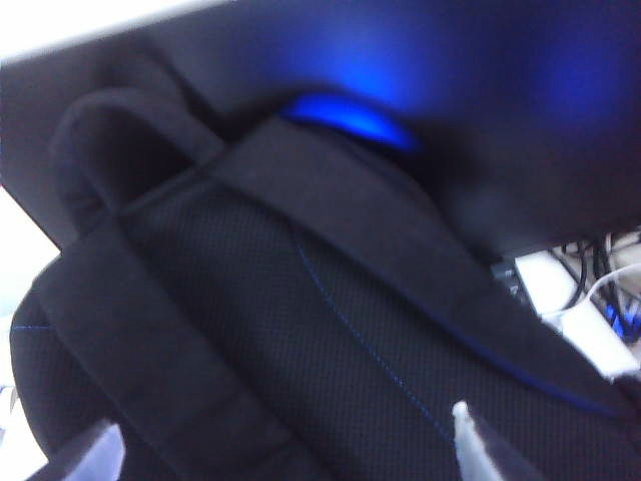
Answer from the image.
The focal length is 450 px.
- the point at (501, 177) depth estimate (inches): 16.0
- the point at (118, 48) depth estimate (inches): 10.8
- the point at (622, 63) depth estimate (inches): 13.4
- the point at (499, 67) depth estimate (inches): 12.6
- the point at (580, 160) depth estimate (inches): 16.0
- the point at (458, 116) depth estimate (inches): 13.7
